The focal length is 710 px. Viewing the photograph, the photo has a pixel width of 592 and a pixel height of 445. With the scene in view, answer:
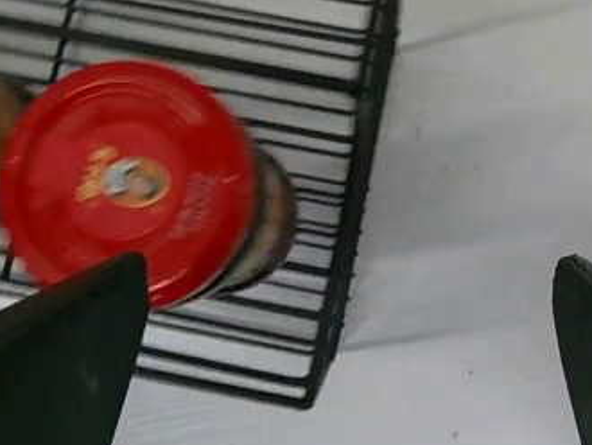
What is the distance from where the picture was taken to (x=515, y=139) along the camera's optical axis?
442 mm

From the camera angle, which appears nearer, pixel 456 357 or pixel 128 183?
pixel 128 183

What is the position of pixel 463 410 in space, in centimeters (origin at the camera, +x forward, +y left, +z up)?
(44.1, -10.6, -11.8)

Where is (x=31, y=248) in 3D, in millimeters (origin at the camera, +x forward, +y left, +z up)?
(187, 66, -6)

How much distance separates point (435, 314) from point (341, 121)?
0.138 m

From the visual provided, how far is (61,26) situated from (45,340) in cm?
41.0

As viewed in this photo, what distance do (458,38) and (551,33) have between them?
0.062 metres

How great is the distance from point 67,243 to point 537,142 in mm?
337

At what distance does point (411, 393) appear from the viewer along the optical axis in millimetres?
445

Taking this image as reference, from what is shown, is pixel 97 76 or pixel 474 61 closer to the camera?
pixel 97 76

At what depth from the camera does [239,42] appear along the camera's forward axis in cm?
46.4

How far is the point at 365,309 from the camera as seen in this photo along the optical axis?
449mm

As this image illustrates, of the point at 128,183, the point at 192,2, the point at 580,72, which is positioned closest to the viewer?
the point at 128,183

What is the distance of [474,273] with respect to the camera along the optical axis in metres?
0.442

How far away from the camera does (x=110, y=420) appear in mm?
137

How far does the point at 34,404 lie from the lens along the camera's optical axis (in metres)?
0.108

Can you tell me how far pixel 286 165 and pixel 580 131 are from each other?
0.629 ft

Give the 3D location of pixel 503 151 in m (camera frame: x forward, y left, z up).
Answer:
(0.442, -0.134, 0.046)

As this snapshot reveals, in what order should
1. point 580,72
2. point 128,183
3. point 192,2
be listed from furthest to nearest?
1. point 192,2
2. point 580,72
3. point 128,183

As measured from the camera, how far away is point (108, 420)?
13.6 centimetres

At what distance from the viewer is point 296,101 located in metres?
0.458

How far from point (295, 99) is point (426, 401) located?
21.0 centimetres

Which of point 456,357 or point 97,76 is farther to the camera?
point 456,357
